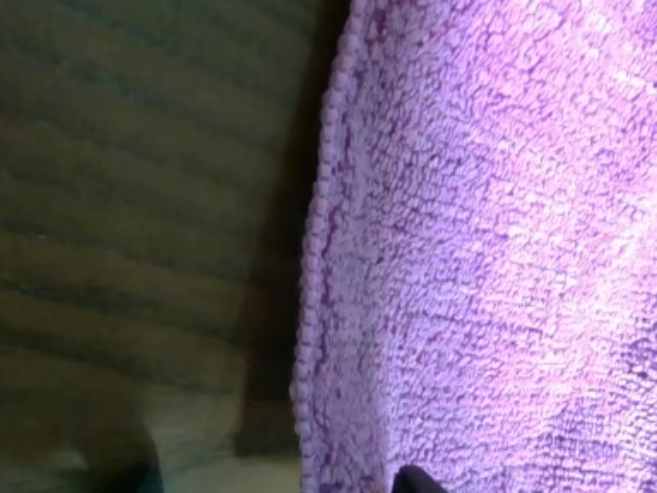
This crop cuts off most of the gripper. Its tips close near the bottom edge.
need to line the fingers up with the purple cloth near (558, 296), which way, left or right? right
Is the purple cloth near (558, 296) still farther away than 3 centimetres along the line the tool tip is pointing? yes
